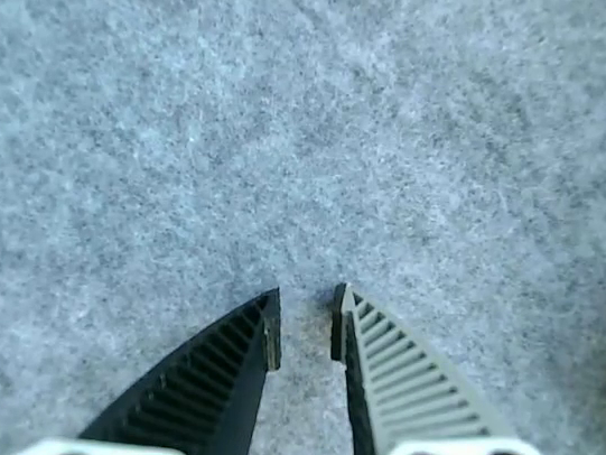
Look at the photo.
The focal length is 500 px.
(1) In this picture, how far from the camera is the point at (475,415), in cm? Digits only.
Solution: 8.2
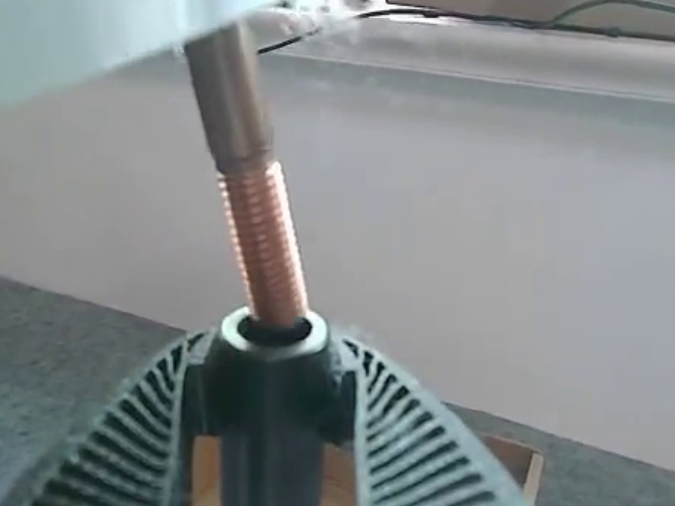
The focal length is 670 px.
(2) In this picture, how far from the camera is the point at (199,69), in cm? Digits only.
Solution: 8.7
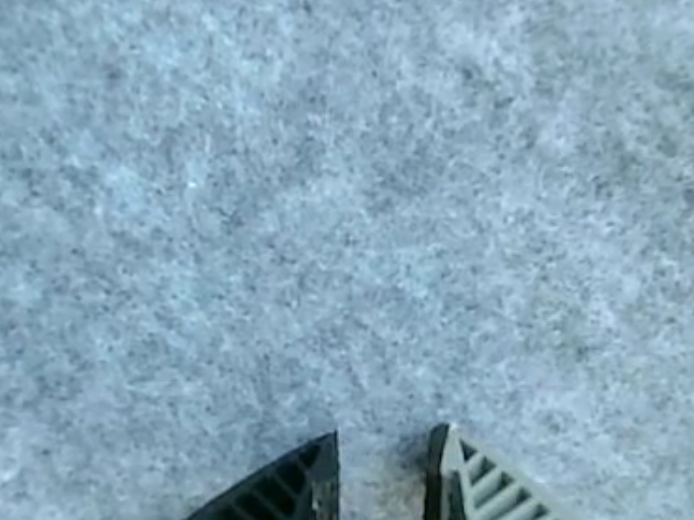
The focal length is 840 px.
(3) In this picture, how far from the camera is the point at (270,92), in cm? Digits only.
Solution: 11.5
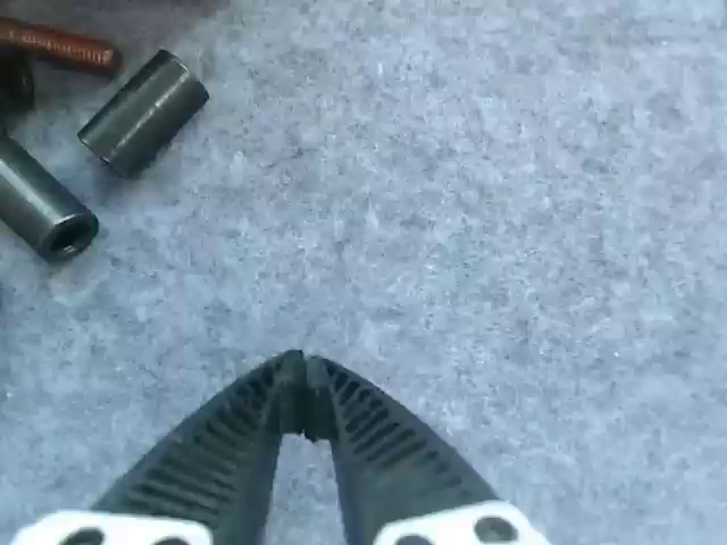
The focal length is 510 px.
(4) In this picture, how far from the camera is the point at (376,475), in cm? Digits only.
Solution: 8.5
